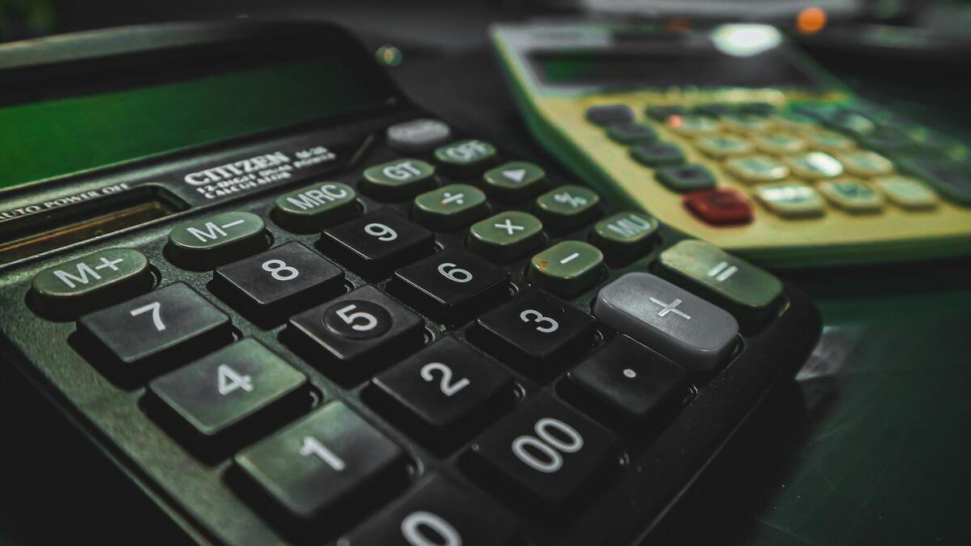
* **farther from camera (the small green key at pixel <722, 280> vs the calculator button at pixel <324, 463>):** the small green key
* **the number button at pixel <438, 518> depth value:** 0.089 m
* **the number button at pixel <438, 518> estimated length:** 0.017 m
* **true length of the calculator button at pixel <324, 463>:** 0.016 m
